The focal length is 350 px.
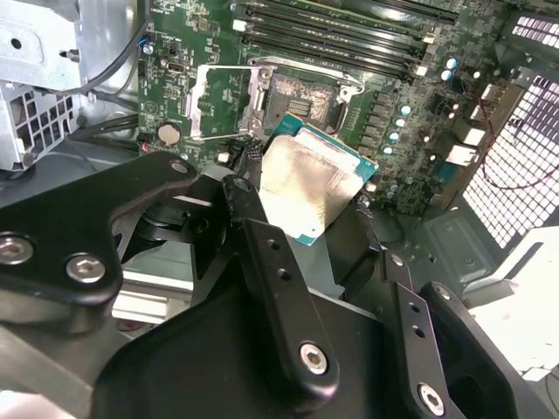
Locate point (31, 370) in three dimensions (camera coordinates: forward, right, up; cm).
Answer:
(5.5, -3.9, -2.6)

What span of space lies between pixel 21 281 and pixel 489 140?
333 mm

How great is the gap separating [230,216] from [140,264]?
16.5 cm

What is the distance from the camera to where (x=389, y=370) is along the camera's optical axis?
0.072 metres

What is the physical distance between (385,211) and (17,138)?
1.101ft

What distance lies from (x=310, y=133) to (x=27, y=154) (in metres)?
0.246

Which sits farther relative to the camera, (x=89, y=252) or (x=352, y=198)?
(x=352, y=198)

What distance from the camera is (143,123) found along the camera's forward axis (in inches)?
12.79

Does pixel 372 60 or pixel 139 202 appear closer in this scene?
pixel 139 202

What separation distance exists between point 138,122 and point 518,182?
0.324 meters

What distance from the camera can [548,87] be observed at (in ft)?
0.803

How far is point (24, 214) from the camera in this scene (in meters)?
0.065

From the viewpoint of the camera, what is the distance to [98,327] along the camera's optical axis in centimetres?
6.1

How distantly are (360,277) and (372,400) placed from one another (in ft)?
0.179

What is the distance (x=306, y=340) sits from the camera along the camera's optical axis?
0.210 feet

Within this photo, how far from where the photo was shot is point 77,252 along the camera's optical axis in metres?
0.063

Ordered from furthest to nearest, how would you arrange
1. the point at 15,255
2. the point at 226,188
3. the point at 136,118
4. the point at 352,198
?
1. the point at 136,118
2. the point at 352,198
3. the point at 226,188
4. the point at 15,255

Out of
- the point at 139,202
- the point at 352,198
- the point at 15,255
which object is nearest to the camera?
the point at 15,255

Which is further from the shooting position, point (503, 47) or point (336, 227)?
point (503, 47)

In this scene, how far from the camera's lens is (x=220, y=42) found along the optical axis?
11.11 inches

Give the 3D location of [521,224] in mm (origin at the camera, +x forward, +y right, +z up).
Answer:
(247, 175, -12)

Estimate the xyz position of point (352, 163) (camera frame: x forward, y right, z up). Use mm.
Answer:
(141, 30, 18)

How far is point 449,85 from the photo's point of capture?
296 mm
